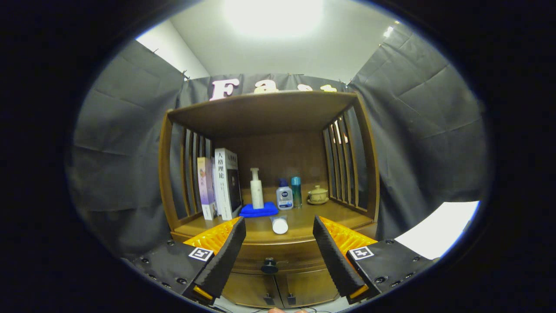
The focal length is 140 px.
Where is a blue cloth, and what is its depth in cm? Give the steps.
Position in the image: (258, 211)
Endpoints: (240, 211), (277, 208)
Apparent size = √((277 − 240)² + (211 − 208)²) = 37 px
Physical size ≈ 12.7 cm
Distance from the camera = focal length × physical size / apparent size = 140 × 12.7 / 37 = 48.1 cm
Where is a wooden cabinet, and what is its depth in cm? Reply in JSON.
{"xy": [269, 113], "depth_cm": 41.9}
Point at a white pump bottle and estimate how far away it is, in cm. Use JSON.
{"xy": [256, 189], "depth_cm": 51.2}
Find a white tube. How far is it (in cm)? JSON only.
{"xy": [279, 224], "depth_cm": 30.8}
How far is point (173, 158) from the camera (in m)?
0.787
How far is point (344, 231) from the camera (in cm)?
10.2
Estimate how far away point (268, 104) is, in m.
0.365
